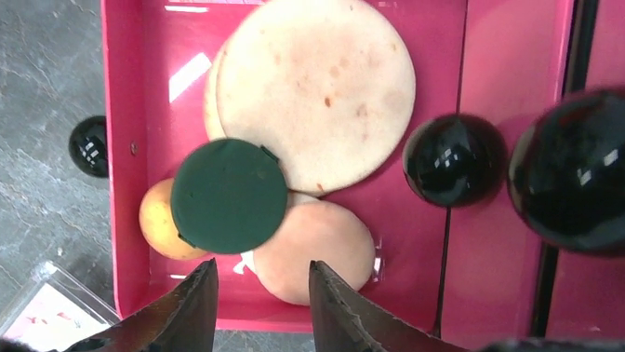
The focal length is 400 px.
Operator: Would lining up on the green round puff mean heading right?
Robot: No
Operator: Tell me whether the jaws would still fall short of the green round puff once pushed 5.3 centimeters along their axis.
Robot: No
